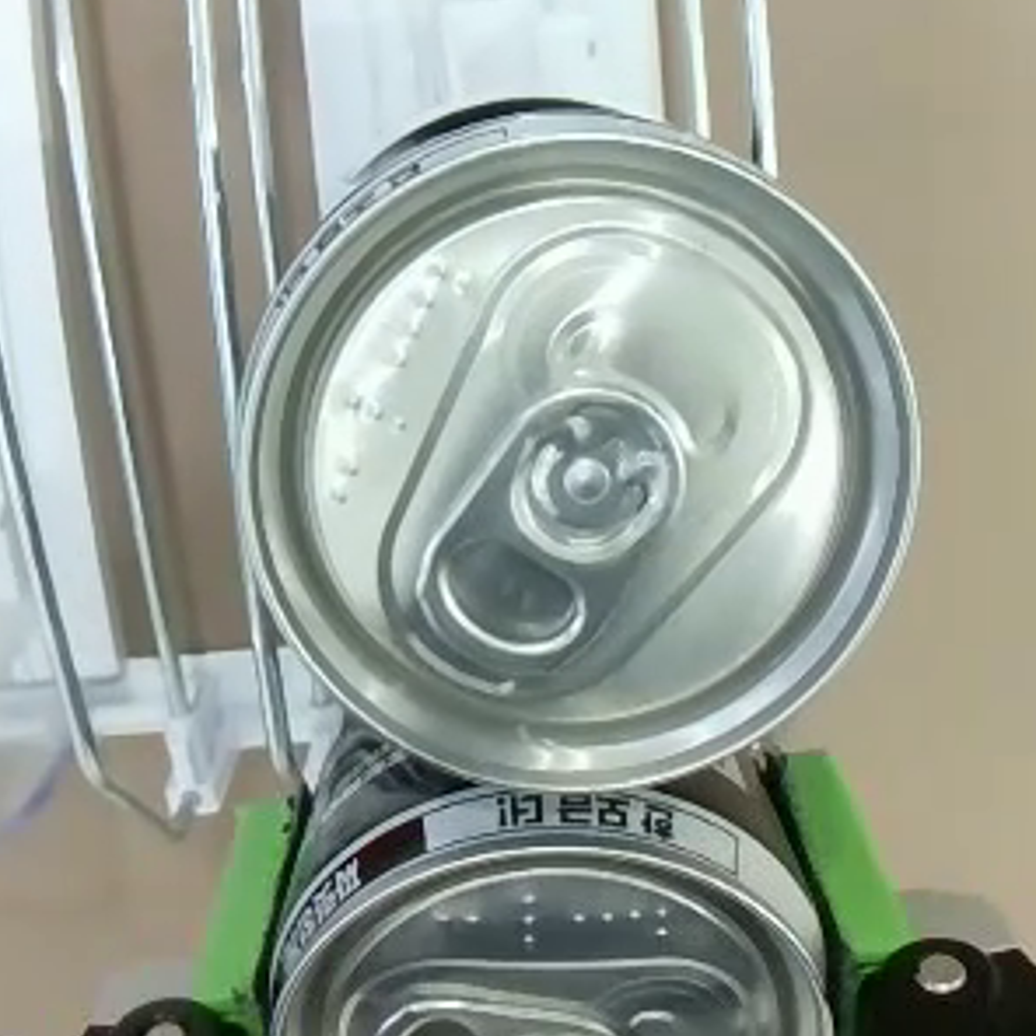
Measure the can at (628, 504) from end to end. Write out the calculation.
Real size ≈ 5.6 cm
Endpoints: (316, 236), (829, 676)
Size in the image = √((829 - 316)² + (676 - 236)²) = 676 px
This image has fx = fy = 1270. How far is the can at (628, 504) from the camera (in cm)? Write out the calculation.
Depth = focal length · real size / size in the image = 1270 · 5.6 / 676 = 10.5 cm
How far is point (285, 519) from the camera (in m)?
0.101
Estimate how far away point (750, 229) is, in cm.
9.6
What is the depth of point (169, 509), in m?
0.249
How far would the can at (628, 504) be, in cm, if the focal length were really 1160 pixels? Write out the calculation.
Depth = focal length · real size / size in the image = 1160 · 5.6 / 676 = 9.6 cm
